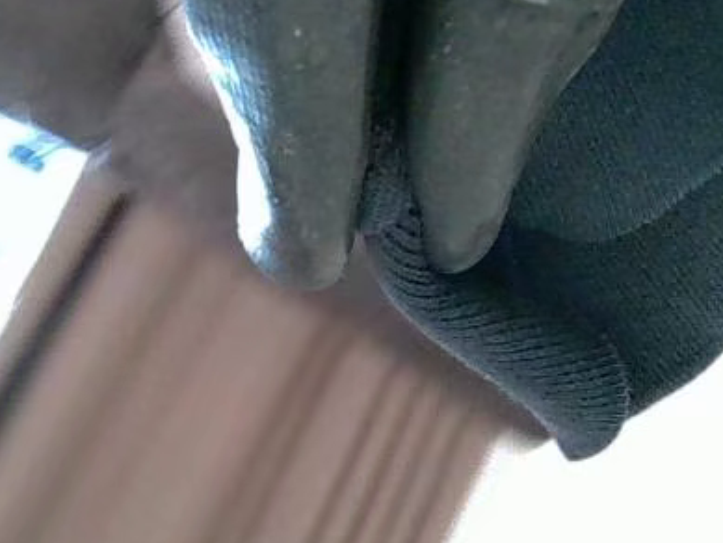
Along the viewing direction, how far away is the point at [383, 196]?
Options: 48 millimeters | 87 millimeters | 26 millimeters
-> 87 millimeters
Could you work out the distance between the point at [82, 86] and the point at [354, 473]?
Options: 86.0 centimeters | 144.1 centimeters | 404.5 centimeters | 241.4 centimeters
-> 86.0 centimeters
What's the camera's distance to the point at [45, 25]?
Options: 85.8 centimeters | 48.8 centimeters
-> 85.8 centimeters
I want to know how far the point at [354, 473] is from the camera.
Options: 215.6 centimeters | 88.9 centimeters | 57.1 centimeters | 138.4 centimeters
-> 138.4 centimeters
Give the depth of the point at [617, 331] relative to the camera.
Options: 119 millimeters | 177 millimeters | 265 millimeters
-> 119 millimeters
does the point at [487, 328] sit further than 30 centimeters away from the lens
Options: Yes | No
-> No
